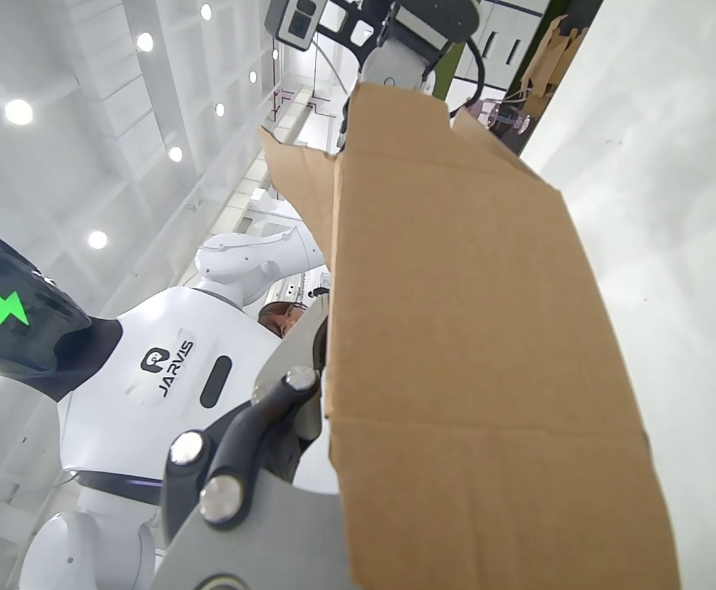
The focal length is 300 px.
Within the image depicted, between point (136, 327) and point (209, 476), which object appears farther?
point (136, 327)

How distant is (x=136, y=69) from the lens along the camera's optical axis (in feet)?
11.982

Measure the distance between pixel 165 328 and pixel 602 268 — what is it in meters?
0.558

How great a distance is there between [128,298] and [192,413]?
5.128 m

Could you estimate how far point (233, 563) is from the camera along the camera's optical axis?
0.048m

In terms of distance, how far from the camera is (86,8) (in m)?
2.787

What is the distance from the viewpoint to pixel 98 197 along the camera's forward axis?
12.264ft

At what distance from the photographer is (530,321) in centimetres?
6.6

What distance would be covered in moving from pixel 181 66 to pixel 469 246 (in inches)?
236.37

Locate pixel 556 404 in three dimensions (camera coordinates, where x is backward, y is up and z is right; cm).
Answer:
(-5.8, -2.1, 3.9)

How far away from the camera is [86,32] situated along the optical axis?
113.87 inches

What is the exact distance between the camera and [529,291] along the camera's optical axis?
0.229 feet

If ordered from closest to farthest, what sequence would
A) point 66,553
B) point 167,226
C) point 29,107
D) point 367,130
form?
1. point 367,130
2. point 66,553
3. point 29,107
4. point 167,226

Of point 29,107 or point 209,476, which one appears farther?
point 29,107

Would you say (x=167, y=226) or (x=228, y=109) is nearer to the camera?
(x=167, y=226)

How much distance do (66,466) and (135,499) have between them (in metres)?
0.094

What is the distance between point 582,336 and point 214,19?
6.655 metres

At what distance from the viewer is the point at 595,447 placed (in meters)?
0.054

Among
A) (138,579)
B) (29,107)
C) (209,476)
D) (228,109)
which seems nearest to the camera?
(209,476)

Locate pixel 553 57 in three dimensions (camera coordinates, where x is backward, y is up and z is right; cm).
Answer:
(-75.4, 63.7, 52.5)

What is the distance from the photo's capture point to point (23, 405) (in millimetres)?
2921

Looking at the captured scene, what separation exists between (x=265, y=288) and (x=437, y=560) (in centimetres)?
58.4

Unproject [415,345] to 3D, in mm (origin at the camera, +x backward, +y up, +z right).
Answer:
(-62, -10, 12)
